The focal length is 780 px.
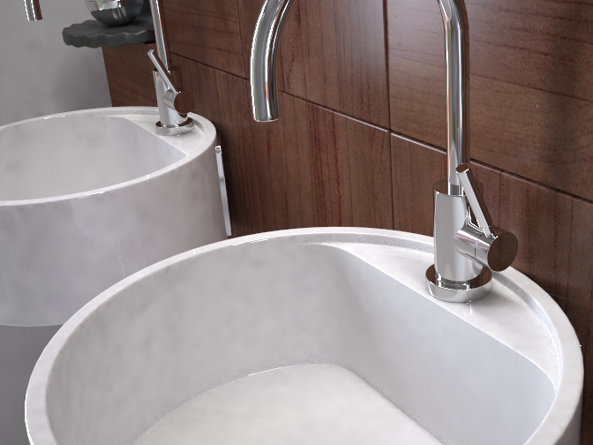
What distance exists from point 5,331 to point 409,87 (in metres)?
1.21

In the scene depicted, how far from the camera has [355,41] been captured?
2.62 ft

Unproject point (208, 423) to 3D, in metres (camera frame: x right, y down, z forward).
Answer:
(-0.09, 0.20, 0.77)

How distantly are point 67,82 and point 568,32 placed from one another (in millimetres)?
1192

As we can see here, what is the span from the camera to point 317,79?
2.90 feet

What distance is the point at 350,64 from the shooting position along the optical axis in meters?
0.82

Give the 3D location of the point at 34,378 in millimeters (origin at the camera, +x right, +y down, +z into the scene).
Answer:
(-195, 116, 594)

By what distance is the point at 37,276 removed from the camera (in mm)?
966

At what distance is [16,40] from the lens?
4.84ft

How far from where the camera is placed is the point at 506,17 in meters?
0.61

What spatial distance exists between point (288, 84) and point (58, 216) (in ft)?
1.04

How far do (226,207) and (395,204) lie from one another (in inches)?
14.9

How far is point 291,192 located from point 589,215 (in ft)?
1.59

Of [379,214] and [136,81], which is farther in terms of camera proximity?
[136,81]

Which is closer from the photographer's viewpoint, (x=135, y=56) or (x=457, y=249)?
(x=457, y=249)

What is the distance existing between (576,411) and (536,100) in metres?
0.24

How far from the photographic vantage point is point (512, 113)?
636 millimetres

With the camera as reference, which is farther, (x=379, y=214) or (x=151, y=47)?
(x=151, y=47)

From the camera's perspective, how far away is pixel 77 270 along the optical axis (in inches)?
38.1

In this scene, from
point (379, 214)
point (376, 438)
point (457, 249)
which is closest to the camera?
point (457, 249)

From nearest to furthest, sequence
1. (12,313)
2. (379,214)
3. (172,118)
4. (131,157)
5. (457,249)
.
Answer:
(457,249)
(379,214)
(12,313)
(172,118)
(131,157)

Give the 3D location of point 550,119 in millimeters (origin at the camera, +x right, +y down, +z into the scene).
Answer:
(197, -80, 601)

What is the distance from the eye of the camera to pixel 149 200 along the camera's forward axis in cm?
98
